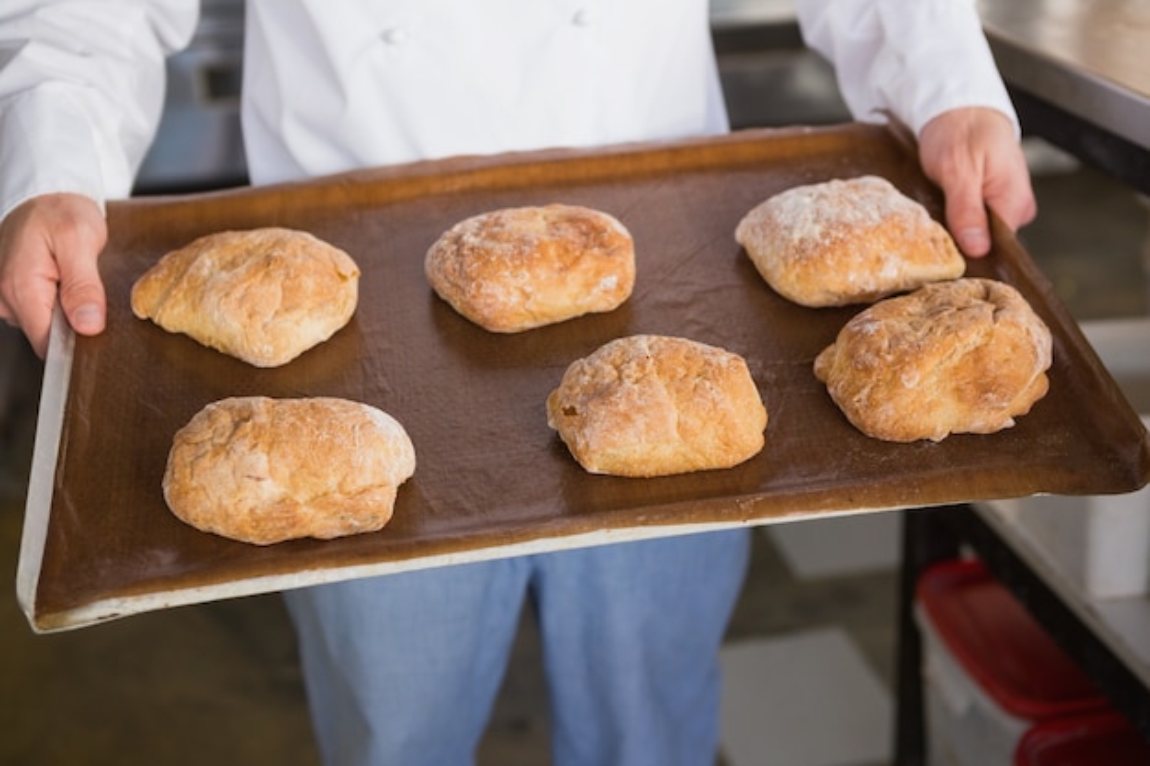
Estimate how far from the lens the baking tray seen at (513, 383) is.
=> Depth: 45.5 in.
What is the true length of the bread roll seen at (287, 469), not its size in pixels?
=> Estimated 5.1 in.
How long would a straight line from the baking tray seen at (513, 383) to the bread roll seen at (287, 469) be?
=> Close to 5.8 in.
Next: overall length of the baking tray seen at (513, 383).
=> It's about 22.2 in long.
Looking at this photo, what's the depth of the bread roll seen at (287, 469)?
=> 42.2 in or so.
